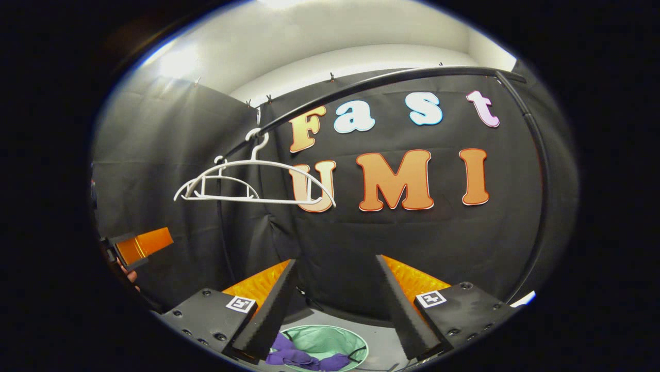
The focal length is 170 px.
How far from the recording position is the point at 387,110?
2.529 feet

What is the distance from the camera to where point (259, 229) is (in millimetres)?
1052

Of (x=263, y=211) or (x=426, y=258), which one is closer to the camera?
(x=426, y=258)

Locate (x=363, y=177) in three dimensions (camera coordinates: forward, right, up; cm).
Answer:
(83.5, 16.5, 7.0)

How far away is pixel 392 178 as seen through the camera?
2.509ft

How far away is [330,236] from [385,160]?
1.863 ft

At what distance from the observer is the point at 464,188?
0.614 metres

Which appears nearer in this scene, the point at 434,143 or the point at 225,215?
the point at 434,143

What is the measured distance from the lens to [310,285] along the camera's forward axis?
3.351 feet

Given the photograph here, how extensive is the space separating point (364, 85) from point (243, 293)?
30.6 centimetres

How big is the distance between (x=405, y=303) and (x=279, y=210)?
1114 mm

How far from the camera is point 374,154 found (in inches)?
31.64

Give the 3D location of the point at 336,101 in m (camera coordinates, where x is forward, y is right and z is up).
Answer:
(0.897, 0.036, 0.631)

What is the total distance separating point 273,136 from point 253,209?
613 mm

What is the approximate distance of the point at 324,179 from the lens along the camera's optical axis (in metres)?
0.936

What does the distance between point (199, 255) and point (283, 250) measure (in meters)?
0.626

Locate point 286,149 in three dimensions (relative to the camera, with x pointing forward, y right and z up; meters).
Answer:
(1.056, -0.299, 0.309)

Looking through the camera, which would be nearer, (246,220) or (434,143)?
(434,143)

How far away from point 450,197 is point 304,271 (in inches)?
42.02

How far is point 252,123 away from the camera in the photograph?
1.103 m

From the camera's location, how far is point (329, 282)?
3.092ft
